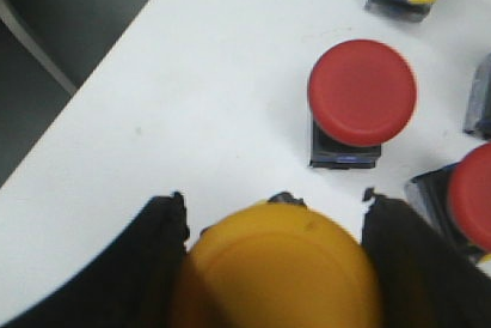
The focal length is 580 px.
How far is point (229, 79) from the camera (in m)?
0.282
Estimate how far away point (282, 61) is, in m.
0.284
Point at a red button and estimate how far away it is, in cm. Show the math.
Pixel: (361, 80)
Endpoints: (323, 55), (399, 131)
Span in pixels = sqrt((399 - 323)^2 + (131 - 55)^2) = 107 px
Physical span: about 3.7 cm
Distance = focal length * physical span / span in pixels = 580 * 3.7 / 107 = 20.1 cm
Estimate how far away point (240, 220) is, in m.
0.106
